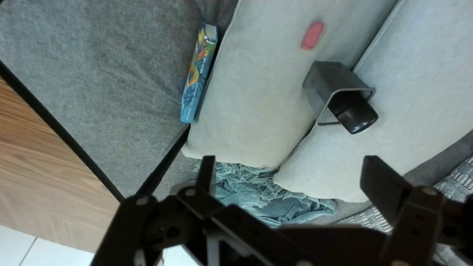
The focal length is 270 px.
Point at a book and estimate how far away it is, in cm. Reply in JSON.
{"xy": [207, 40], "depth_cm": 62.0}
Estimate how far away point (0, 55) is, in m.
0.809
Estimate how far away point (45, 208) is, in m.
0.450
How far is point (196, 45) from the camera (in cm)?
72.7
